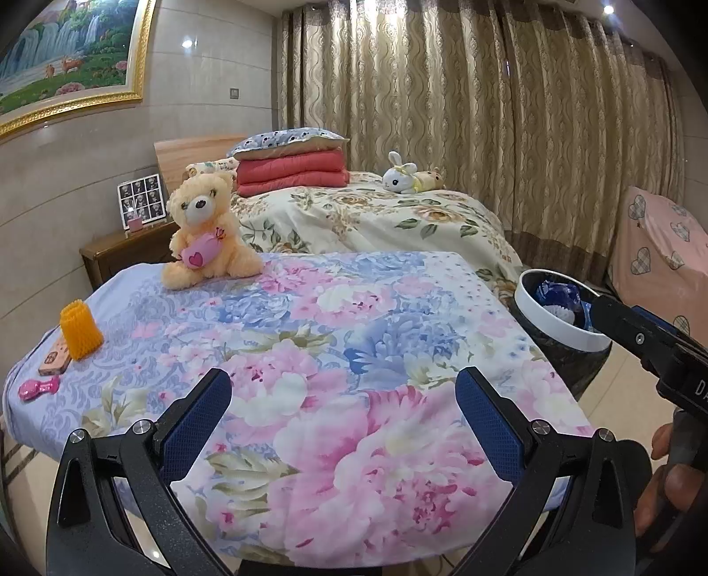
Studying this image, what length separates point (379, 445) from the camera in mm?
196

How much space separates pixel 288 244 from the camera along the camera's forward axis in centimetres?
104.2

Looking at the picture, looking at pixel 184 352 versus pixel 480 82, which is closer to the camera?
pixel 184 352

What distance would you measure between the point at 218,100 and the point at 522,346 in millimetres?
2147

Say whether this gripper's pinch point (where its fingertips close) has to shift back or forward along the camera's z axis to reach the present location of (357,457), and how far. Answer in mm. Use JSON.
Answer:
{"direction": "forward", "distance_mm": 57}

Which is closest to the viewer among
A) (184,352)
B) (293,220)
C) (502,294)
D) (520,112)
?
(184,352)

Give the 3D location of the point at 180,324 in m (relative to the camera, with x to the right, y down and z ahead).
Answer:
(-0.240, 0.050, 0.357)

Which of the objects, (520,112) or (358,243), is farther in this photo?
(520,112)

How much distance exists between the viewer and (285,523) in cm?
13.8

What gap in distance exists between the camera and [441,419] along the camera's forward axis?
21.3 cm

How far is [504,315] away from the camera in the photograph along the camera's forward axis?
13.72 inches

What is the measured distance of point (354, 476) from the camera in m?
0.171

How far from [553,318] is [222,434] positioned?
1.325 feet

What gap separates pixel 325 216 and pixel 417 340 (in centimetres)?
74.5

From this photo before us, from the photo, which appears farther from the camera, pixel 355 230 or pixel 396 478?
pixel 355 230

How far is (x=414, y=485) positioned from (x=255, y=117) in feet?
7.909

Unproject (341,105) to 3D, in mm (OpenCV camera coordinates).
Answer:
(3, -1412, 1742)

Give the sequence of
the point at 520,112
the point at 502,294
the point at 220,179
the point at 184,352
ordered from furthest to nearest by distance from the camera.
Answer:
the point at 520,112 > the point at 502,294 > the point at 220,179 > the point at 184,352

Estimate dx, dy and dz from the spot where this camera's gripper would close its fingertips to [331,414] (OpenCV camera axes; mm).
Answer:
(-9, 76, 98)

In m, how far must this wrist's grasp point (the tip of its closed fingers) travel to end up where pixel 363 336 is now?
0.202

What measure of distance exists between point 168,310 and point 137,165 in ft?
4.340

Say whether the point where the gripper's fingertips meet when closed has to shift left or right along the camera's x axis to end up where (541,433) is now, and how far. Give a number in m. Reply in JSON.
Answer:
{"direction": "right", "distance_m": 0.057}

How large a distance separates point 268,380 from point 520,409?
0.260 m

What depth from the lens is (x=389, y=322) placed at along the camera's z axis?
35.2 centimetres

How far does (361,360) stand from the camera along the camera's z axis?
29.2 centimetres

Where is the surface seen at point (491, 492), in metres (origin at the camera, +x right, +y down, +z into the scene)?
(0.114, 0.153, 0.142)

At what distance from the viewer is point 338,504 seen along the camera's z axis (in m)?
0.151
